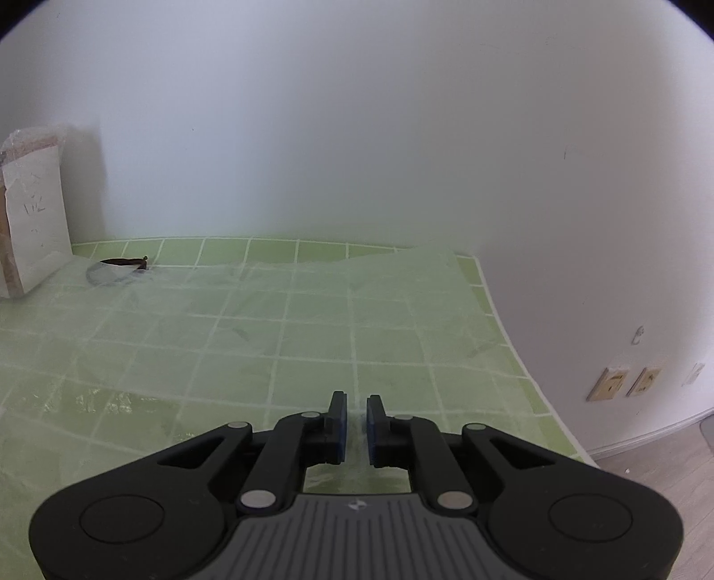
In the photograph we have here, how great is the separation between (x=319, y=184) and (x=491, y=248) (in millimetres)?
236

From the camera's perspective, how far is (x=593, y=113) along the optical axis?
30.1cm

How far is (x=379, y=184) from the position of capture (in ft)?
1.208

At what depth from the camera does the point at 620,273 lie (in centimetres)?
43.8

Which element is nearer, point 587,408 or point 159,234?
point 159,234

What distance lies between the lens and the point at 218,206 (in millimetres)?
370

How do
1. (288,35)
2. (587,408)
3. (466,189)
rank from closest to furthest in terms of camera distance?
(288,35) < (466,189) < (587,408)

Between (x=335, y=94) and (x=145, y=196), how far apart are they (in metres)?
0.270

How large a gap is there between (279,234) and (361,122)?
167 mm

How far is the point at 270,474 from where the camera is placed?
6.2cm

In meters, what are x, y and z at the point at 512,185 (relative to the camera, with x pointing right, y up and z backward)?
(0.193, 0.168, -0.368)

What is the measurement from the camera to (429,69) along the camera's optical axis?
289mm

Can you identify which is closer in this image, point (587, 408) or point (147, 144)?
point (147, 144)

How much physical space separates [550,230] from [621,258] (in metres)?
0.172

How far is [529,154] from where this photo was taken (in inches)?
13.50

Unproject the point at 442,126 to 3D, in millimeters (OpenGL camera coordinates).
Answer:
(95, 220, -328)

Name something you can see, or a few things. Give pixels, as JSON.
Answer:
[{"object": "plastic-wrapped white board", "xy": [34, 214]}, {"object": "shopping bag", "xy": [313, 312]}, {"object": "green checked table", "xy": [272, 250]}]

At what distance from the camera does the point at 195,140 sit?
0.319m
